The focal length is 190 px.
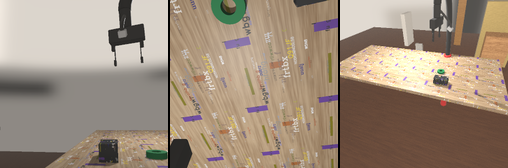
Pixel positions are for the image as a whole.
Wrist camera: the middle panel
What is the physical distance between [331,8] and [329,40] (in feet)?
0.229

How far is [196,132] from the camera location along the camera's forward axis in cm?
62.3

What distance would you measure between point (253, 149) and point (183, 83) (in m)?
0.328

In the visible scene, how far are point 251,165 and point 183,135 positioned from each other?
271 mm

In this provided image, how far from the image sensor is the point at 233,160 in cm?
69.5

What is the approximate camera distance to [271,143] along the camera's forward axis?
0.630m

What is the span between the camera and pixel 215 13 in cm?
39.1

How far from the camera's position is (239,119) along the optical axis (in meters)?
0.578

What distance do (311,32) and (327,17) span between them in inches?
1.71

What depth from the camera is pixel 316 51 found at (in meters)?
0.440

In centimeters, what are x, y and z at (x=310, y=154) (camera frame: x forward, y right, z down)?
(65.1, 19.7, 24.9)

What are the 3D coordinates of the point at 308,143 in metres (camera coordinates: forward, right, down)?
(0.619, 0.181, 0.199)

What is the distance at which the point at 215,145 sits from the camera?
0.654 meters

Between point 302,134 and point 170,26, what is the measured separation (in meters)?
0.483

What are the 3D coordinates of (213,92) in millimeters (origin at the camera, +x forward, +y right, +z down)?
(529, -113, 25)

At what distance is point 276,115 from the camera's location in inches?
22.01

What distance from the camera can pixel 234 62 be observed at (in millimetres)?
472
